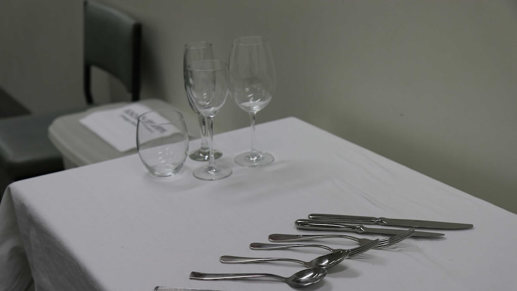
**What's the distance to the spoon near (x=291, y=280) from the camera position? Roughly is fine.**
The spoon near (x=291, y=280) lies at roughly 1.14 m from the camera.

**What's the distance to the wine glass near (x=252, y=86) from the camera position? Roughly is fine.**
The wine glass near (x=252, y=86) lies at roughly 1.45 m from the camera.

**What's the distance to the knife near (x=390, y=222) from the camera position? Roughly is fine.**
The knife near (x=390, y=222) lies at roughly 1.27 m from the camera.

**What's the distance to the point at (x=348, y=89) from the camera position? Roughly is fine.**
The point at (x=348, y=89) lies at roughly 1.76 m from the camera.

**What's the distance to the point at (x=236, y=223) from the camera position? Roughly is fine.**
The point at (x=236, y=223) lies at roughly 1.30 m from the camera.

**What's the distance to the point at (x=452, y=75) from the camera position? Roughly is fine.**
The point at (x=452, y=75) lies at roughly 1.51 m from the camera.

